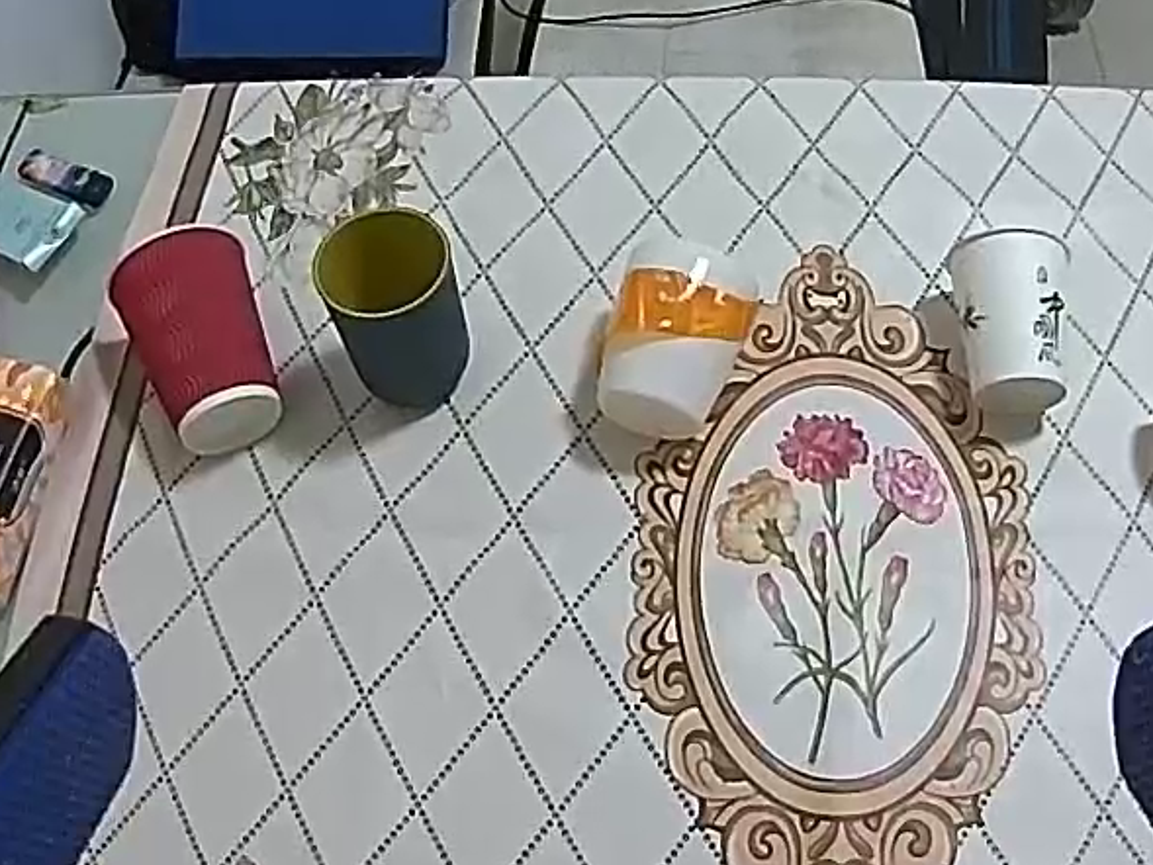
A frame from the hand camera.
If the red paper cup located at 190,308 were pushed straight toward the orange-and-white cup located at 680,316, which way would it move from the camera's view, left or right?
Right

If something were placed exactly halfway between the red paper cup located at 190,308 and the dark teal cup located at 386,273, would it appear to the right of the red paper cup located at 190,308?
Yes

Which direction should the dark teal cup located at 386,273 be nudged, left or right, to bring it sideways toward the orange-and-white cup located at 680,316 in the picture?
Right

